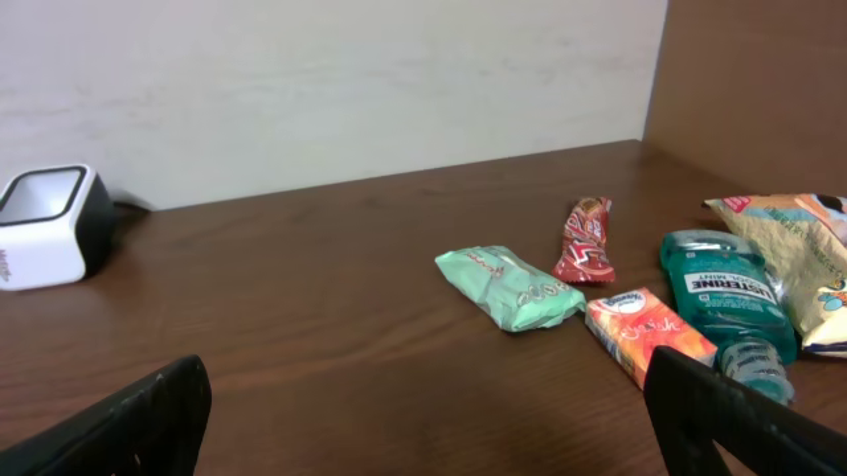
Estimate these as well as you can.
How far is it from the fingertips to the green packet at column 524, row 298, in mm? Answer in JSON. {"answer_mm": 244}
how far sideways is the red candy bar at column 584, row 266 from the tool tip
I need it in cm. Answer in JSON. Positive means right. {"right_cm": 14.1}
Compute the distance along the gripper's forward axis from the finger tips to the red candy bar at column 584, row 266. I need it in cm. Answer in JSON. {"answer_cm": 25.6}
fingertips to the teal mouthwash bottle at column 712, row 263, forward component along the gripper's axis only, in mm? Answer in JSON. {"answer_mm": 234}
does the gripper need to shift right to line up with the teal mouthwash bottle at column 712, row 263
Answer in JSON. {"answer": true}
